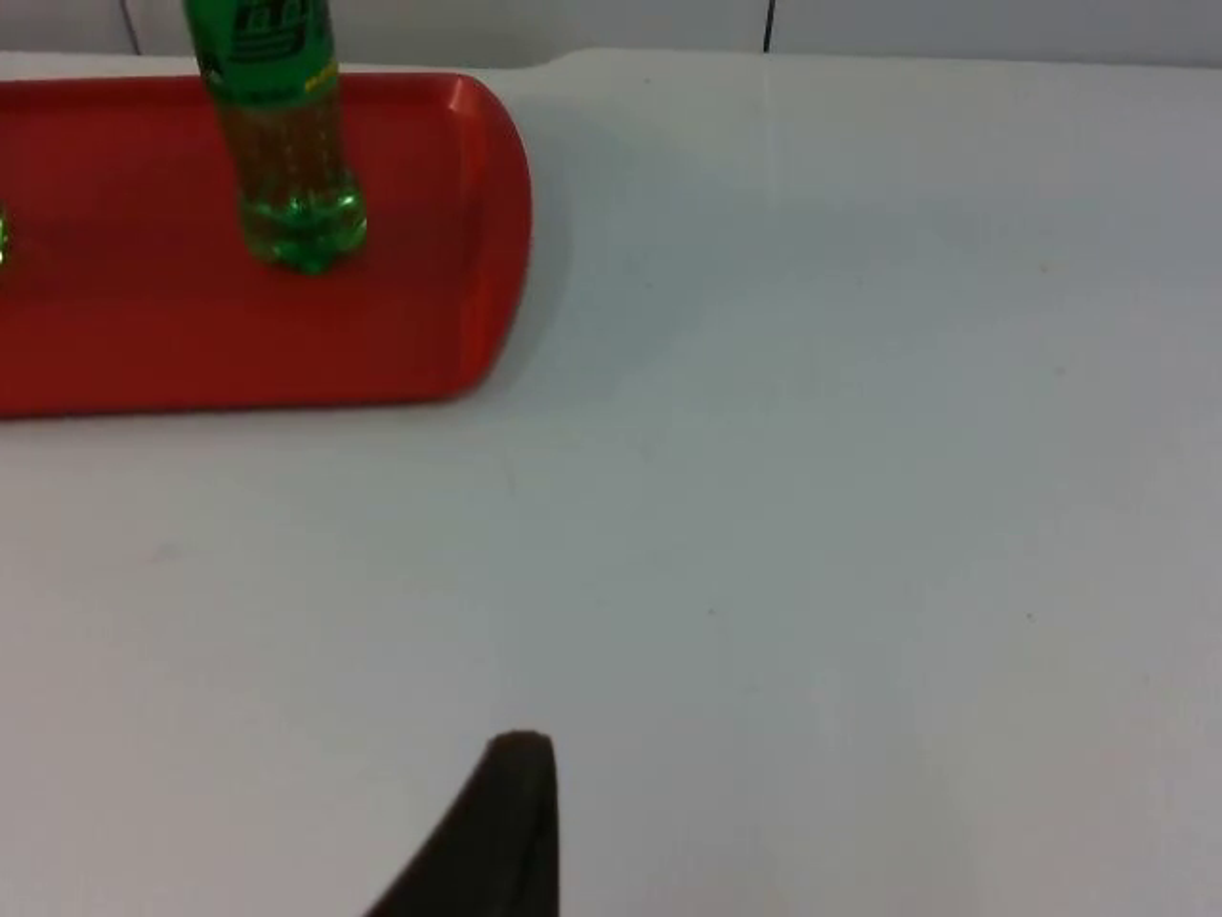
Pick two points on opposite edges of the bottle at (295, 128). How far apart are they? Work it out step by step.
Actual size ≈ 5.2 cm
Edge pixels: (227, 141), (341, 120)
Size in pixels = sqrt((341 - 227)^2 + (141 - 120)^2) = 116 px
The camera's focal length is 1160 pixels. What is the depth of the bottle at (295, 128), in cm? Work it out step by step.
Depth = focal length * actual size / size in pixels = 1160 * 5.2 / 116 = 52.0 cm
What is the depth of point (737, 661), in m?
0.45
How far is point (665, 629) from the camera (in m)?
0.46
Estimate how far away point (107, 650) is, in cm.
44.6
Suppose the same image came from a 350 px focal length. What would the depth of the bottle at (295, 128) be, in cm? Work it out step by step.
Depth = focal length * actual size / size in pixels = 350 * 5.2 / 116 = 15.7 cm
